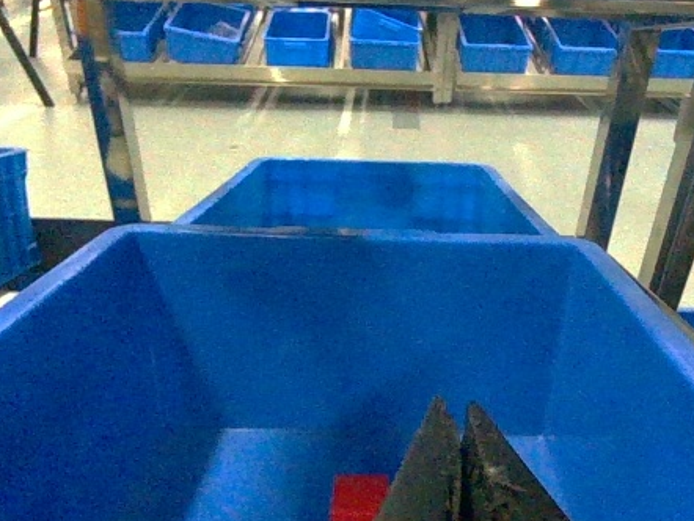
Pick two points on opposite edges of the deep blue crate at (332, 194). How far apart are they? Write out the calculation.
Physical span ≈ 33.9 cm
Edge pixels: (215, 191), (522, 200)
Span in pixels = √((522 - 215)² + (200 - 191)²) = 307 px
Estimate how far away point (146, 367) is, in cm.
46.9
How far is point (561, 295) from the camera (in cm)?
46.8
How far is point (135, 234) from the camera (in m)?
0.452
